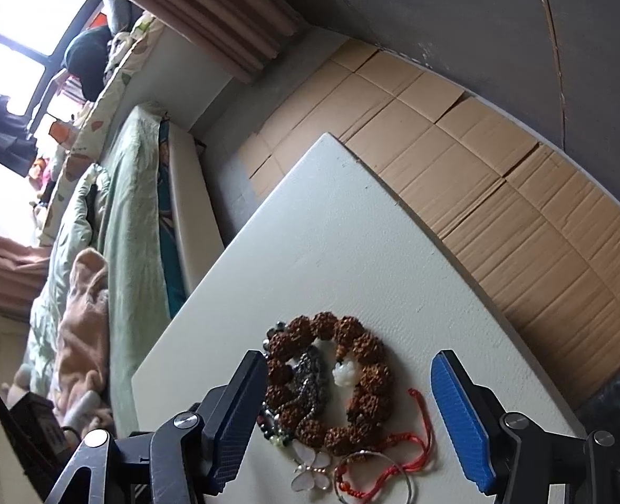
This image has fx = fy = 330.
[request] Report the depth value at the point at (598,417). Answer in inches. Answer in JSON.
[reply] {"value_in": 12.7}
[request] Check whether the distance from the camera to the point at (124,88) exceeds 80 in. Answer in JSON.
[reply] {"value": false}
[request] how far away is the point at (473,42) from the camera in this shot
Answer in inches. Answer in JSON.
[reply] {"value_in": 19.6}
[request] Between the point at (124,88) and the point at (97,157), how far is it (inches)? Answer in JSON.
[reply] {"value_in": 16.0}
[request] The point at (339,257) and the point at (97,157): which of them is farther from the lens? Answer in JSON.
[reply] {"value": "point at (97,157)"}
